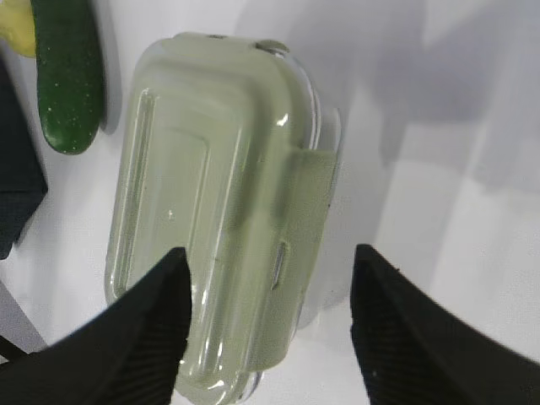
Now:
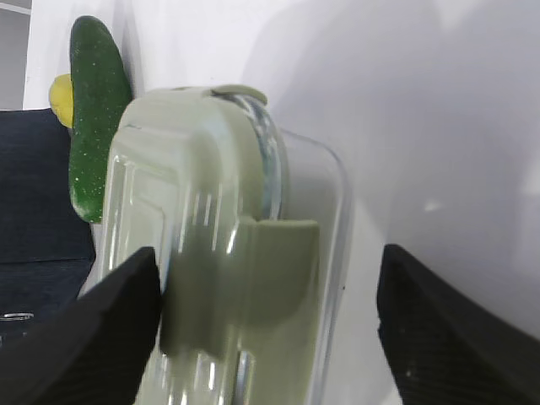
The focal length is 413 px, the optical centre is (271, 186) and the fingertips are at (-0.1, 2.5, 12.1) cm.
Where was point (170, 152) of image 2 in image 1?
[218, 92]
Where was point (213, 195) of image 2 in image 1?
[265, 128]
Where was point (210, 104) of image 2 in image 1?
[261, 56]
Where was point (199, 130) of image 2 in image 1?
[251, 76]
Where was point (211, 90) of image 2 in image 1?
[255, 43]
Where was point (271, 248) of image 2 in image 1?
[307, 169]
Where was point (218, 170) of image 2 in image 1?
[271, 109]
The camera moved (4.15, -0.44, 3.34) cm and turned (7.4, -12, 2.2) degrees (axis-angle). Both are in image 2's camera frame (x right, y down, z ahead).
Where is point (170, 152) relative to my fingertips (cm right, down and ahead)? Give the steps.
In image 1: (218, 92)
Lens distortion: small
Without the rotation = (218, 92) rotated by (-7.4, 12, -2.2) degrees = (303, 148)
Disparity in x = 303 - 170 = 133 px
Pixels from centre = 303 - 271 = 32 px
Depth = (focal length × move right - pixels from centre × move ahead) / disparity = (413 × 4.15 - 32 × 3.34) / 133 = (1713.95 - 106.88) / 133 = 1607.07 / 133 = 12.1 cm
Right of the camera = (x - centre x) × depth / focal length = (170 - 271) × 12.1 / 413 = -3.0 cm
Down from the camera = (y - centre y) × depth / focal length = (152 - 186) × 12.1 / 413 = -1.0 cm
From the fingertips = (right, down, depth) - fingertips = (-3.0, -1.0, 12.1) - (-0.1, 2.5, 12.1) = (-2.9, -3.5, 0.0) cm
Between the fingers? no
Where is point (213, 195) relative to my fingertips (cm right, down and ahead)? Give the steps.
In image 1: (265, 128)
Lens distortion: small
Without the rotation = (265, 128) rotated by (-7.4, 12, -2.2) degrees = (351, 180)
Disparity in x = 351 - 213 = 138 px
Pixels from centre = 351 - 271 = 80 px
Depth = (focal length × move right - pixels from centre × move ahead) / disparity = (413 × 4.15 - 80 × 3.34) / 138 = (1713.95 - 267.2) / 138 = 1446.75 / 138 = 10.5 cm
Right of the camera = (x - centre x) × depth / focal length = (213 - 271) × 10.5 / 413 = -1.5 cm
Down from the camera = (y - centre y) × depth / focal length = (195 - 186) × 10.5 / 413 = 0.2 cm
From the fingertips = (right, down, depth) - fingertips = (-1.5, 0.2, 10.5) - (-0.1, 2.5, 12.1) = (-1.4, -2.3, -1.6) cm
Between the fingers? no
